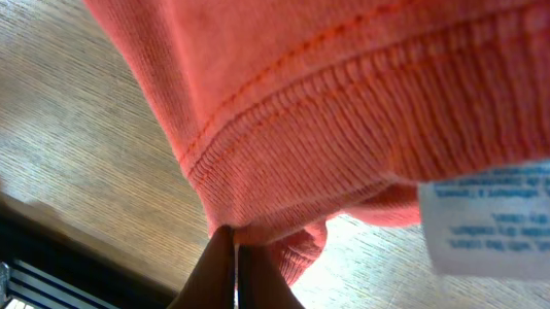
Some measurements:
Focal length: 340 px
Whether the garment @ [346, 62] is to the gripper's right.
yes
